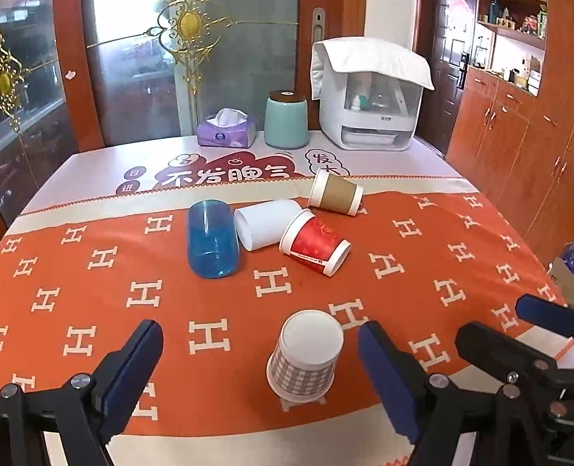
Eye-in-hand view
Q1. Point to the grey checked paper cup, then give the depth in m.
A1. (306,359), 0.21 m

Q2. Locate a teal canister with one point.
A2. (286,120)

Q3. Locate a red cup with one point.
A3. (315,247)

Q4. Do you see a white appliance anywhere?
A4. Yes

